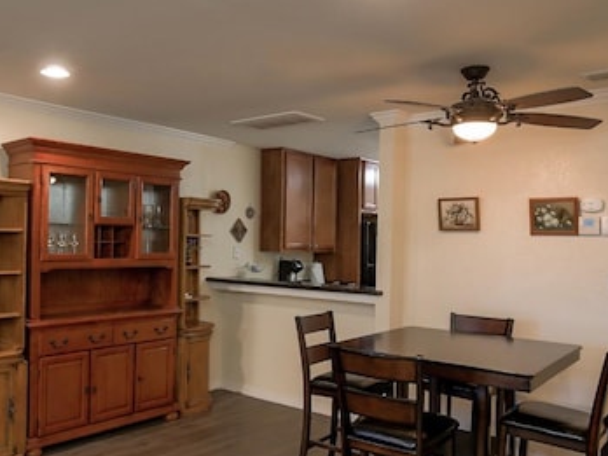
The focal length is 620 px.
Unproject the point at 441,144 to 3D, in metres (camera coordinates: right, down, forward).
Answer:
(0.98, -0.59, 4.45)

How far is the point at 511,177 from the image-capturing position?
13.5ft

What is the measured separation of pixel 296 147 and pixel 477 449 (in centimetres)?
389

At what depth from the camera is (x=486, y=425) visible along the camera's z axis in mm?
2810

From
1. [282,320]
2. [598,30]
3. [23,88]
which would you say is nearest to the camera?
[598,30]

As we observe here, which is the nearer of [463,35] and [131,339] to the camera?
[463,35]

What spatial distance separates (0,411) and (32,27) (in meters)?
2.28

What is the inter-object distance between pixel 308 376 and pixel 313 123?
213 cm

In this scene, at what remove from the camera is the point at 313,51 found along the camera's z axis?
127 inches

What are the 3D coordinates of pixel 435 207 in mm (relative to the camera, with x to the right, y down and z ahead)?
(949, -145, 4452)

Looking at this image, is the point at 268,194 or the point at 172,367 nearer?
the point at 172,367

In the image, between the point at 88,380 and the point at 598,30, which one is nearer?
the point at 598,30

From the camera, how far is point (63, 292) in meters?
4.63

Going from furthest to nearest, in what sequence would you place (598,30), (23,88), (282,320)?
(282,320) > (23,88) > (598,30)

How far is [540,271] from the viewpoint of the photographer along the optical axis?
13.0 feet

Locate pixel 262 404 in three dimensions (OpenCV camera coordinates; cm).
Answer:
(-35, 152, 523)

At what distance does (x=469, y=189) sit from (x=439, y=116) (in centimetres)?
56

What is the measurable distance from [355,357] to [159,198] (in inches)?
106

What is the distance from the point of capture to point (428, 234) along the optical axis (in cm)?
448

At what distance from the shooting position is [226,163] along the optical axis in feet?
19.5

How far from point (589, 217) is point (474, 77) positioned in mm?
1175

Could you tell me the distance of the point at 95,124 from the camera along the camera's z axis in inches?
194

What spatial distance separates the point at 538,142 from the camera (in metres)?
3.99
